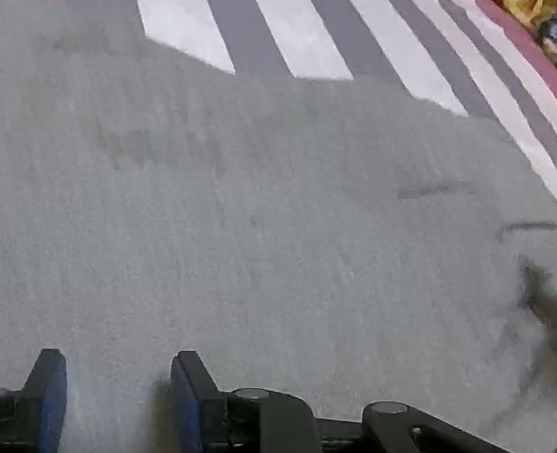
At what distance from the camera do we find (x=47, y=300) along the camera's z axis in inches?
6.08

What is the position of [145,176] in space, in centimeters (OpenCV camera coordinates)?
(-4.2, -1.6, 19.3)

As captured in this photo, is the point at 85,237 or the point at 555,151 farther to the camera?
the point at 555,151

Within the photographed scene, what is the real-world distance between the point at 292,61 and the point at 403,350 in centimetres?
27.2

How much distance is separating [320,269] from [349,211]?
3.1 cm

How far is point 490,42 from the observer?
656 mm

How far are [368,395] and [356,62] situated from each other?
33.1cm

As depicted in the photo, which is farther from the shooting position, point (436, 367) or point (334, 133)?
point (334, 133)

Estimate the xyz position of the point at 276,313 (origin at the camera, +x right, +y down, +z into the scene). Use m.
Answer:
(0.000, 0.025, 0.182)

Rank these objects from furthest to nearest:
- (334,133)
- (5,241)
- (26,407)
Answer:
(334,133) → (5,241) → (26,407)

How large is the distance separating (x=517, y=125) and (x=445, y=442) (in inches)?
19.27

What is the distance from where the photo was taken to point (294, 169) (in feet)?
0.728

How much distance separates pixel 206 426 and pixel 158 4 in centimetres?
35.0

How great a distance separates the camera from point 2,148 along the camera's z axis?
178 mm

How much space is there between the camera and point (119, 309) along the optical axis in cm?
16.1

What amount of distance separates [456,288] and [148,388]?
11.8 centimetres

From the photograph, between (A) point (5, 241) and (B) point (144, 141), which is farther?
(B) point (144, 141)

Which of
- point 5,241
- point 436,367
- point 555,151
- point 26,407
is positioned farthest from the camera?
point 555,151

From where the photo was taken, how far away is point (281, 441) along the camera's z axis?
88 millimetres

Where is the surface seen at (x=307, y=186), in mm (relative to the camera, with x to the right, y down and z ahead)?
(11, -14, 219)

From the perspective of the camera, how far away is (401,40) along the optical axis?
52.8 cm

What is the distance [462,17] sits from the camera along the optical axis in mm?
672

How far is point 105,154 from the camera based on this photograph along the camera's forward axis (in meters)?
0.192
